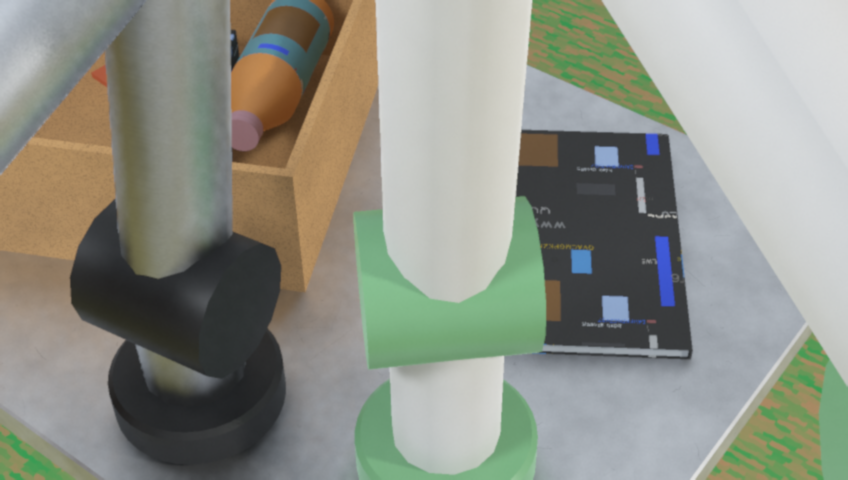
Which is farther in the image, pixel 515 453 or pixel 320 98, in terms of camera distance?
pixel 320 98

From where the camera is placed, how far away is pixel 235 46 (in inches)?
45.25

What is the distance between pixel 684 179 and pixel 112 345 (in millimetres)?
484

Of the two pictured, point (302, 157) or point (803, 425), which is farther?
point (803, 425)

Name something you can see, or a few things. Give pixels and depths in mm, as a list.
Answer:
- bottle [277, 67]: 1062 mm

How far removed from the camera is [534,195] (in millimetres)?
1069

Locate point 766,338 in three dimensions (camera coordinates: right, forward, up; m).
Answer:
(0.255, 0.973, -0.073)

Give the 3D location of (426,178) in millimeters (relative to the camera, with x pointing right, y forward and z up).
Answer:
(1, 651, 31)

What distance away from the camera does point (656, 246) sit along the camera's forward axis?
1027mm

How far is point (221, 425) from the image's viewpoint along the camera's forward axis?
0.88 metres

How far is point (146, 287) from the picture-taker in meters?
0.81

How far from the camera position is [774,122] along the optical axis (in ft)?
1.34

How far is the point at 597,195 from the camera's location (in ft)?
3.51

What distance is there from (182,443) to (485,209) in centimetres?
31.9

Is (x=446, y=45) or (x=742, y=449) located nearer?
(x=446, y=45)

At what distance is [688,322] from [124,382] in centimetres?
41.0

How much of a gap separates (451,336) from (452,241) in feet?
0.24

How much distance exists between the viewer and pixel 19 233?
1.03 m
